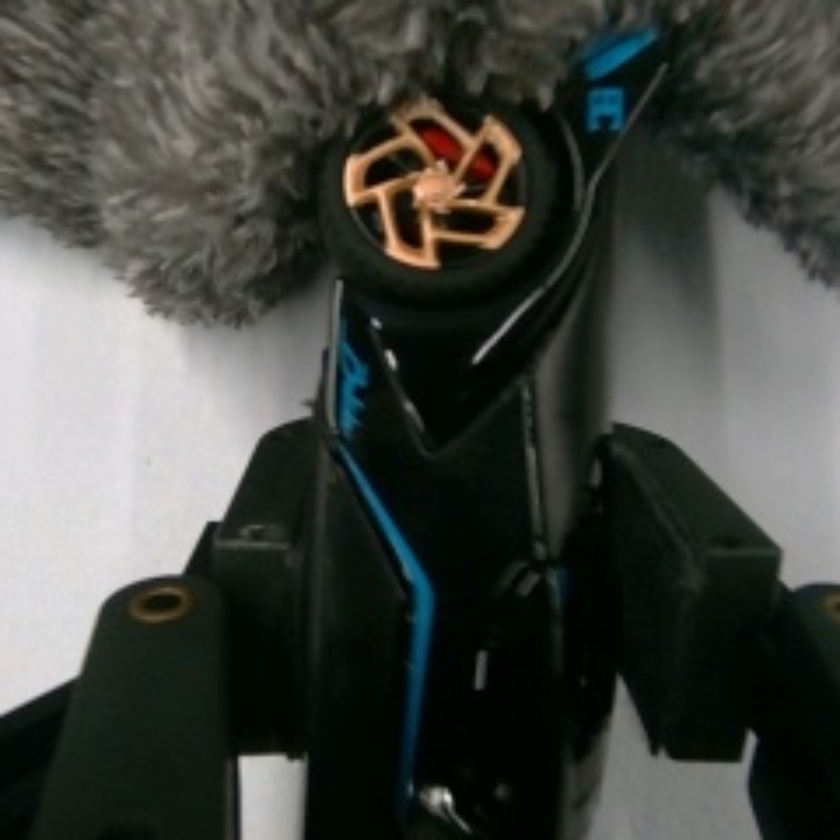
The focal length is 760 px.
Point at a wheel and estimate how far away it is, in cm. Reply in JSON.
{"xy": [439, 183], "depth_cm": 5.9}
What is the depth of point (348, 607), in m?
0.06
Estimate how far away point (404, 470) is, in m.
0.06
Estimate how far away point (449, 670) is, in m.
0.06
